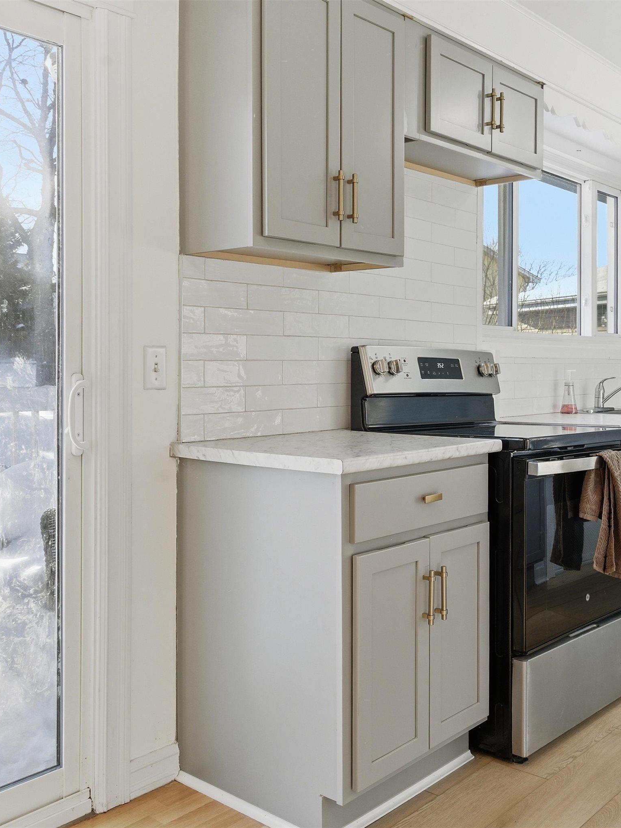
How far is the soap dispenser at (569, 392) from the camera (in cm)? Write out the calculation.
Edges: (569, 370), (569, 414)
Actual size ≈ 20.2 cm
Size in the image = 414 − 370 = 44 px
Focal length ≈ 830 px
Depth = focal length × actual size ÷ size in the image = 830 × 20.2 ÷ 44 = 381.0 cm
